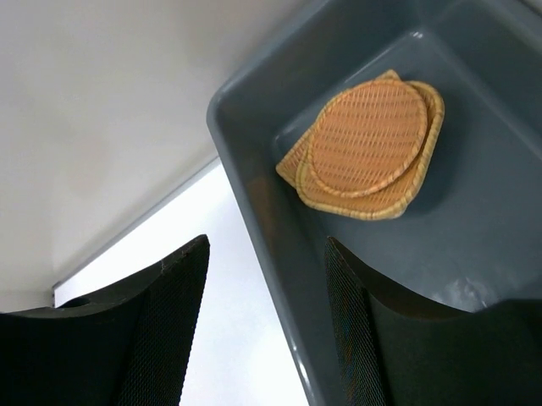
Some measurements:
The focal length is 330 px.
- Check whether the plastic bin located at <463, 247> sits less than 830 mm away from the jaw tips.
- Yep
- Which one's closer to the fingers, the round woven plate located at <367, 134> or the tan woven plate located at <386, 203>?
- The tan woven plate
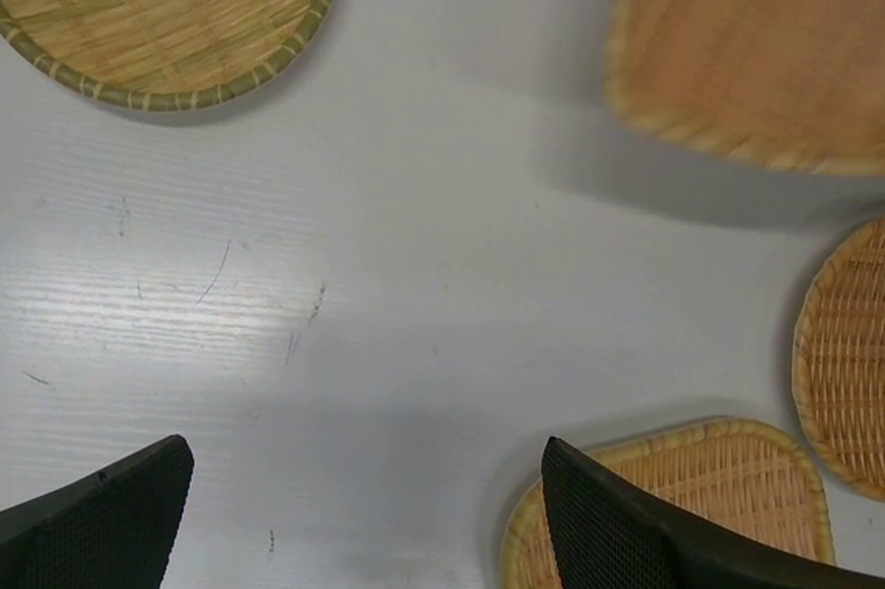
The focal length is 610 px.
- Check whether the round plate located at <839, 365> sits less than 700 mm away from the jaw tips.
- Yep
